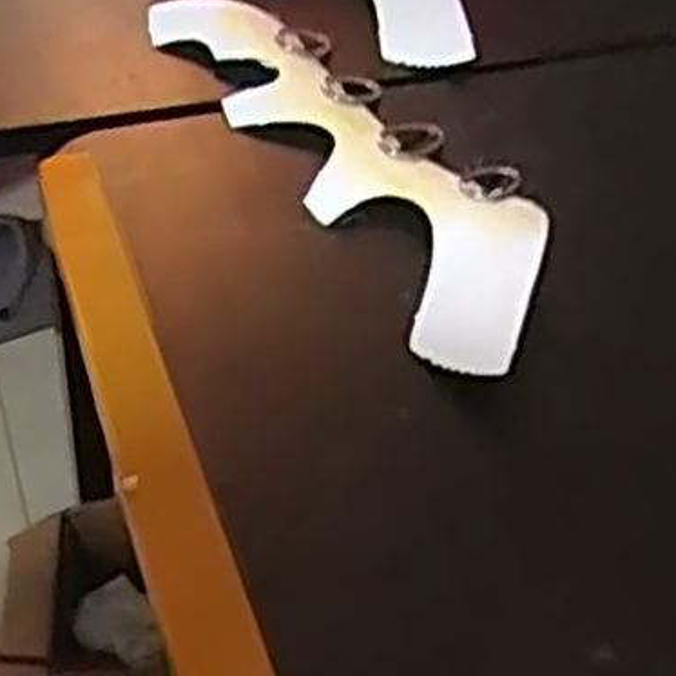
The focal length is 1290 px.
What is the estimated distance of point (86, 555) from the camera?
3.601 ft

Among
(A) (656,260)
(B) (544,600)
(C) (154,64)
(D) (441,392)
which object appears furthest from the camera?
(C) (154,64)

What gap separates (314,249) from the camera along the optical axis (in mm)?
495

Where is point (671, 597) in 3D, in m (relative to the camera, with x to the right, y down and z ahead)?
(0.106, 0.082, 0.411)

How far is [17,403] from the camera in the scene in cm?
132.5

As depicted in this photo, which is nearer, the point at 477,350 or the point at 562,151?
the point at 477,350

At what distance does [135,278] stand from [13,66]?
14.4 cm

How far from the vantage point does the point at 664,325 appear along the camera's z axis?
1.582ft

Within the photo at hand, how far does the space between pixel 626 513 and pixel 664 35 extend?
0.884ft

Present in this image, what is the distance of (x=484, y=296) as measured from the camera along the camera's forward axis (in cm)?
46.3

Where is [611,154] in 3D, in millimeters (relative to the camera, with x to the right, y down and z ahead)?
(115, -77, 539)

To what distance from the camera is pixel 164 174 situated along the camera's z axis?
0.510 meters

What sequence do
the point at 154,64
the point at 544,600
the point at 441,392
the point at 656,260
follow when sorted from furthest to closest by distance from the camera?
the point at 154,64, the point at 656,260, the point at 441,392, the point at 544,600

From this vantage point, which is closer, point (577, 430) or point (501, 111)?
point (577, 430)

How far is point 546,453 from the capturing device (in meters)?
0.442

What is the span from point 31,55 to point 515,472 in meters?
0.283

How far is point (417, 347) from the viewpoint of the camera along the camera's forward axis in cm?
46.3

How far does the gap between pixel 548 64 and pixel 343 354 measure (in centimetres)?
19.3

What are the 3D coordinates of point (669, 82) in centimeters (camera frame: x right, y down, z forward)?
(15.1, -11.6, 58.3)

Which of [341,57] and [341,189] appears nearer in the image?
[341,189]

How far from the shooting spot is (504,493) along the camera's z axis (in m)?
0.436

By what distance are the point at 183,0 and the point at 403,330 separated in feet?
0.654

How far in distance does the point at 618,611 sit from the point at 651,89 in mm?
264
